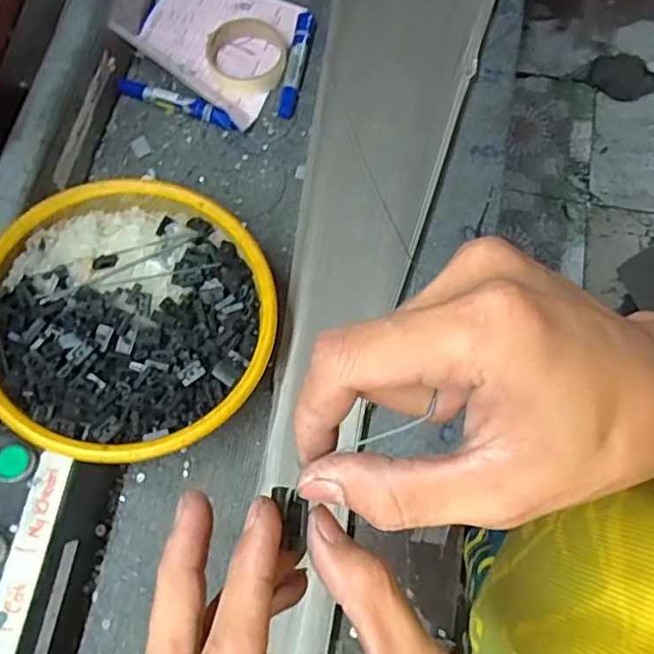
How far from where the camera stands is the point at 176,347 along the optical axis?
1.673 ft

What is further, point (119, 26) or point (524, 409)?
point (119, 26)

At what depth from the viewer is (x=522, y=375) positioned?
16.4cm

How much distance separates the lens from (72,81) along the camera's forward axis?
0.560 m

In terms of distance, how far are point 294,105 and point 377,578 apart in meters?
0.552

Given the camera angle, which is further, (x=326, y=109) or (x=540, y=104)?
(x=540, y=104)

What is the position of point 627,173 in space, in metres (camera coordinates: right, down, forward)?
(0.858, -0.438, 1.762)

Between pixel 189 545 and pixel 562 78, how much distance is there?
195.4cm

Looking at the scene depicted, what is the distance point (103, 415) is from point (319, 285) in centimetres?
21.0

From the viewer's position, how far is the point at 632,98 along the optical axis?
1.823m

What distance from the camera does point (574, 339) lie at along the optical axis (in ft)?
0.557

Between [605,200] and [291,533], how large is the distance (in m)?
1.756

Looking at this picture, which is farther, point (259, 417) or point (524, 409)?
point (259, 417)

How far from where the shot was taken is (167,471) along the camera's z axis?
53.9cm

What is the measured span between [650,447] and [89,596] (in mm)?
470

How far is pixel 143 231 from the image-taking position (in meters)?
0.545

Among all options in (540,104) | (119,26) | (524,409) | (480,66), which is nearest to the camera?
(524,409)

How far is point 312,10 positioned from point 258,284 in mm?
359

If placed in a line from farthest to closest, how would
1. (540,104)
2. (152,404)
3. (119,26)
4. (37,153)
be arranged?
1. (540,104)
2. (119,26)
3. (37,153)
4. (152,404)

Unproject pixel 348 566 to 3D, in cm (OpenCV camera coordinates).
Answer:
(0.7, 7.7, 20.1)

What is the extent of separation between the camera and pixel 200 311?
51.6 cm

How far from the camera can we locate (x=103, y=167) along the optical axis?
0.629m

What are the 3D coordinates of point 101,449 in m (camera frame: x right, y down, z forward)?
(-0.165, 0.090, 0.460)
